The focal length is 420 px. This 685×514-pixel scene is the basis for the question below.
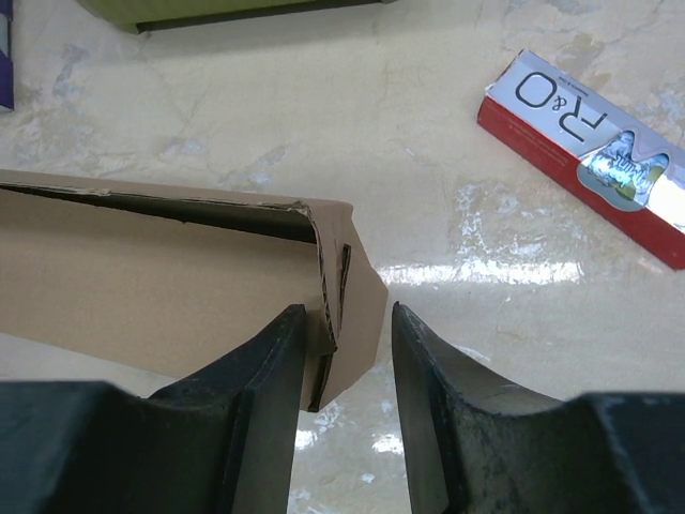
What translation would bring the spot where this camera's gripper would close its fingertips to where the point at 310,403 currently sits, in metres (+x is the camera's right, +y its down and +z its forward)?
(-0.013, 0.032, 0.002)

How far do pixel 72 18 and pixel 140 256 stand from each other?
0.40 metres

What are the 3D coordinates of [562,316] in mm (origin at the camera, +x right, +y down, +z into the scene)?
(155, 39, 307)

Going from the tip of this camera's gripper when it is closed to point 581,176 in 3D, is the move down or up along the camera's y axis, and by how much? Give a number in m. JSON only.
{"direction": "up", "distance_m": 0.079}

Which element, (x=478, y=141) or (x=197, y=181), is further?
(x=197, y=181)

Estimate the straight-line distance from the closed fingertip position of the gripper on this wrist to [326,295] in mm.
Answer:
17

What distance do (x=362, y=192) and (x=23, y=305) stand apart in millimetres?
236

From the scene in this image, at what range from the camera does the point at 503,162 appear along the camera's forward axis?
0.33m

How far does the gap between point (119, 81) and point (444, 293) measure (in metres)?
0.36

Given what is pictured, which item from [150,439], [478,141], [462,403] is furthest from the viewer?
[478,141]

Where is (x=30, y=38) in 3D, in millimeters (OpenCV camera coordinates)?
(-328, -231, 426)

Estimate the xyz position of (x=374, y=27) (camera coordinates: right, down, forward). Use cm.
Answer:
(2.0, -20.7, 36.6)

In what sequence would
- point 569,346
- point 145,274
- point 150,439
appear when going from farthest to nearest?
point 569,346, point 145,274, point 150,439

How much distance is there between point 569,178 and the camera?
0.999 feet

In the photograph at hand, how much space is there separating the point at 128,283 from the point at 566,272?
28.7cm

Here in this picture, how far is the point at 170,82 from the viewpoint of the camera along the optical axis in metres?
0.39

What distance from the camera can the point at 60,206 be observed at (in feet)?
0.62

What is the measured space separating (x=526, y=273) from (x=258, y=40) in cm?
31.1

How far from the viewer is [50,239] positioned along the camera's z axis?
18.5 cm

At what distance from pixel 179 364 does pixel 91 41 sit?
0.41 metres

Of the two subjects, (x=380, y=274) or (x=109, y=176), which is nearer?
(x=380, y=274)

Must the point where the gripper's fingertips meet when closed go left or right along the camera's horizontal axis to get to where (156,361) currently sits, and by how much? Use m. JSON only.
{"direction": "left", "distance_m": 0.074}

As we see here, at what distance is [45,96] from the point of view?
412 mm

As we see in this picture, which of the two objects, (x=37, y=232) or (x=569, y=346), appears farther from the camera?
(x=569, y=346)

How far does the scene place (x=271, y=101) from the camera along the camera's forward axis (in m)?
0.37

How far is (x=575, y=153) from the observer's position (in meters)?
0.28

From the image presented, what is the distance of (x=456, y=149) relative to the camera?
1.109ft
